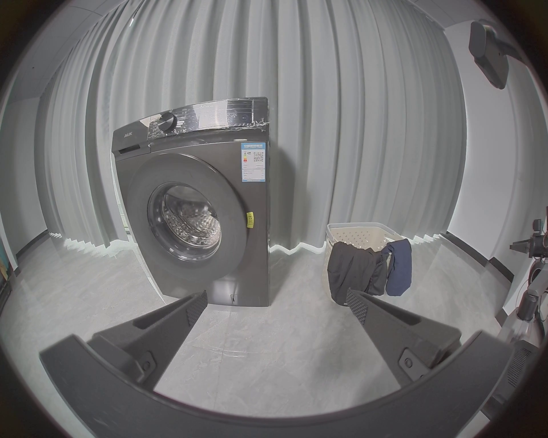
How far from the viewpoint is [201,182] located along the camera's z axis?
1.266ft

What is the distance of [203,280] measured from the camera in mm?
525

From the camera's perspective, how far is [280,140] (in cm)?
87.6

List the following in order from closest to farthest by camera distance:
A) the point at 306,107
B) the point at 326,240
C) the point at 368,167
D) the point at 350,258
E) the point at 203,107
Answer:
1. the point at 203,107
2. the point at 350,258
3. the point at 306,107
4. the point at 368,167
5. the point at 326,240

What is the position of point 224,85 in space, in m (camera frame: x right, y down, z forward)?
(-0.288, -0.793, 0.667)

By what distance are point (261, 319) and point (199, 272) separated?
1.167 ft

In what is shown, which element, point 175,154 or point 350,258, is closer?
point 175,154

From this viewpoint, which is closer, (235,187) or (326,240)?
(235,187)

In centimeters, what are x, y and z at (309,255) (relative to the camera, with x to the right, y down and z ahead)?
(26.5, 26.9, 107.4)

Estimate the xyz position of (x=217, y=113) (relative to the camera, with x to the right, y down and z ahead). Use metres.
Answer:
(-0.153, -0.285, 0.335)

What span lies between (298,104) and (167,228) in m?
0.939

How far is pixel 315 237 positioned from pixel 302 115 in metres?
0.852

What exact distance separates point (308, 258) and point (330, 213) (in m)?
0.376

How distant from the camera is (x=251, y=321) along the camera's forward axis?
0.595 m

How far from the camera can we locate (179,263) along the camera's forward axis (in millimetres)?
510

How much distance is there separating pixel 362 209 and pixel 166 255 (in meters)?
1.256

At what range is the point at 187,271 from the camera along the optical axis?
51.6 cm

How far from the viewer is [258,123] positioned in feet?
1.131

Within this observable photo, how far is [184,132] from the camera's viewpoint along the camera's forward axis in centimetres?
34.4

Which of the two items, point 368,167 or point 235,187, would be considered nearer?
point 235,187

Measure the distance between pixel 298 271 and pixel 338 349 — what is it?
503mm

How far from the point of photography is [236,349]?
1.536 feet

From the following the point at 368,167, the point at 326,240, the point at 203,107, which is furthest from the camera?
the point at 326,240
